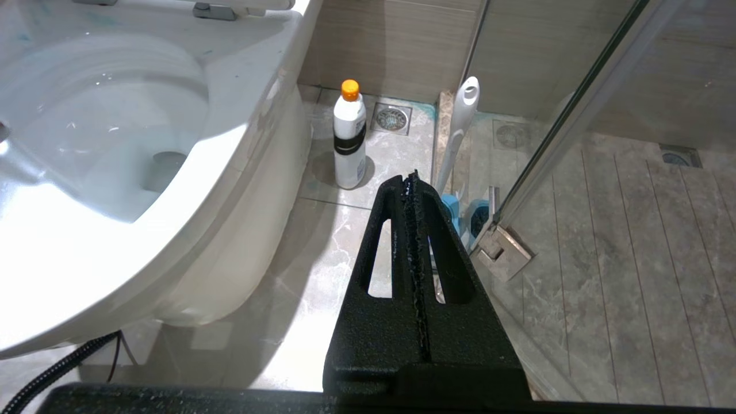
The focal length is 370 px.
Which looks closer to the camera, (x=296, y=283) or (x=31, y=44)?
(x=31, y=44)

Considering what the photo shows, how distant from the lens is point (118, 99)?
0.548 m

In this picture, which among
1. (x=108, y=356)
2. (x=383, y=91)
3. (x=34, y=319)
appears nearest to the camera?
(x=34, y=319)

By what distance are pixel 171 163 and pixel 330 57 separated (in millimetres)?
455

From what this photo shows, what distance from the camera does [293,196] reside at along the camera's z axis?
0.782m

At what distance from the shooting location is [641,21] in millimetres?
230

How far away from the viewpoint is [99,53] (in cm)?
50.9

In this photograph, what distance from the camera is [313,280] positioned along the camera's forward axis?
0.710 m

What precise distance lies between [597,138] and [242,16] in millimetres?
463

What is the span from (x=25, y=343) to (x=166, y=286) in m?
0.113

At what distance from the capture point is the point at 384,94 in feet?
3.105

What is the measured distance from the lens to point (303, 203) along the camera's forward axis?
0.787 metres

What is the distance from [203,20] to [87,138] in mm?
237

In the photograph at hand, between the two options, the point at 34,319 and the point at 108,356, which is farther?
the point at 108,356

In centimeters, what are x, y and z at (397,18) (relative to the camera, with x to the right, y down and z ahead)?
(6.3, -39.1, 78.2)

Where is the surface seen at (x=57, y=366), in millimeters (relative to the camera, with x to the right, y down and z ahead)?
(-528, 279, 625)

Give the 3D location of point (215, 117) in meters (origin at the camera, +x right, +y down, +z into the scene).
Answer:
(-0.170, -0.097, 0.414)

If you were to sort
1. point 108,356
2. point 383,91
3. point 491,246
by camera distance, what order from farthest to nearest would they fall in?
point 383,91
point 108,356
point 491,246

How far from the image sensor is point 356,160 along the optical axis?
730 mm

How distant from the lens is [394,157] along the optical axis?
867 mm

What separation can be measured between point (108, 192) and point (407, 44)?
2.116 feet

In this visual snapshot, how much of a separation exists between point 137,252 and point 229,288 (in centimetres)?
31.6
